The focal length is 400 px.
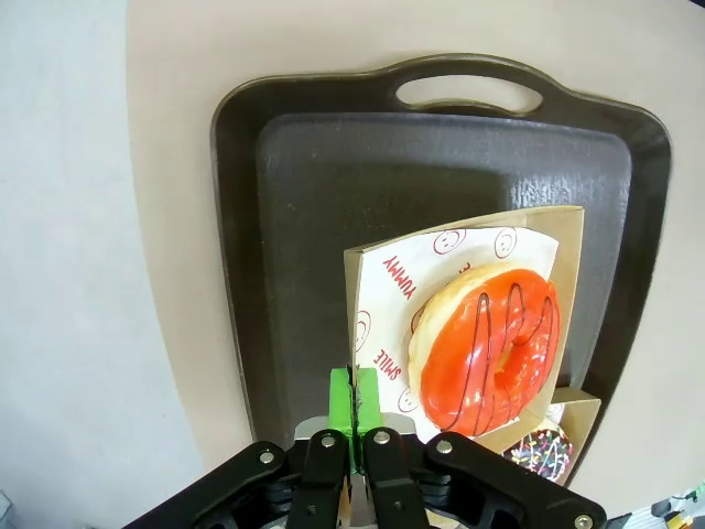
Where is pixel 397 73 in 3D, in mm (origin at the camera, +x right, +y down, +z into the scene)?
(23, -100, 185)

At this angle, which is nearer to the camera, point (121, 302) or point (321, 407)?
point (321, 407)

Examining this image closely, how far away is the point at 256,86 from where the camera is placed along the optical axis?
0.191 metres

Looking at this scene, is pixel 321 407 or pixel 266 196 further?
pixel 321 407

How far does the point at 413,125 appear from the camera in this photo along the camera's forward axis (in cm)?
22.0

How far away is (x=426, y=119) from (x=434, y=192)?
4.4 centimetres

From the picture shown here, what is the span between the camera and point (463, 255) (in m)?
0.156

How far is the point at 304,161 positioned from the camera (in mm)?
230

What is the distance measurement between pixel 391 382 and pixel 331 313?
107 mm

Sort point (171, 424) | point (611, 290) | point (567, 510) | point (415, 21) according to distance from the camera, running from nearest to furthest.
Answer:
point (567, 510) < point (415, 21) < point (611, 290) < point (171, 424)

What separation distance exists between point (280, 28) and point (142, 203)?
144 millimetres

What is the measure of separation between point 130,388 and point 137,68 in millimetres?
1540

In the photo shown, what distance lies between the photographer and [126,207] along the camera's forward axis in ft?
3.653

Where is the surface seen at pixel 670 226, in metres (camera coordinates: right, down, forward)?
(0.247, -0.034, 0.238)

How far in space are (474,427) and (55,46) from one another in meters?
1.511

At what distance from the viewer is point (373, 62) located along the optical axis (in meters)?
0.210

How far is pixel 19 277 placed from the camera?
1222 millimetres

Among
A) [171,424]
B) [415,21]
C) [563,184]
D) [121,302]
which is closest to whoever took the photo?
[415,21]

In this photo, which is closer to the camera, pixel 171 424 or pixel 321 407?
pixel 321 407

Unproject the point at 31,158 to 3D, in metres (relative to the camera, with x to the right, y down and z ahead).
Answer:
(-1.136, -0.396, 1.047)

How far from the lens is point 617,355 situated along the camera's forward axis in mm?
253

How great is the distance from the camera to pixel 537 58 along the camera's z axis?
0.669ft

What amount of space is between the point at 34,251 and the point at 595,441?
1.706 meters
